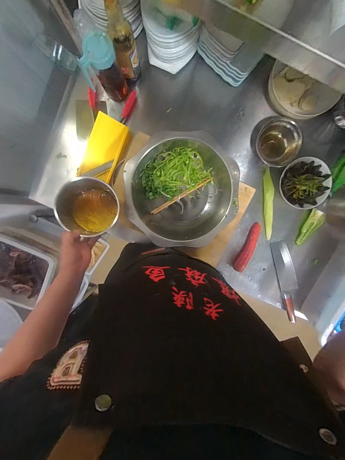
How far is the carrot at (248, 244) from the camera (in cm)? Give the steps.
Opposite edges: (260, 223), (236, 271)
Physical span ≈ 19.5 cm
Span in pixels = √((260 - 236)² + (271 - 223)²) = 54 px
Focal length ≈ 170 px
Depth = focal length × physical span / span in pixels = 170 × 19.5 / 54 = 61.4 cm
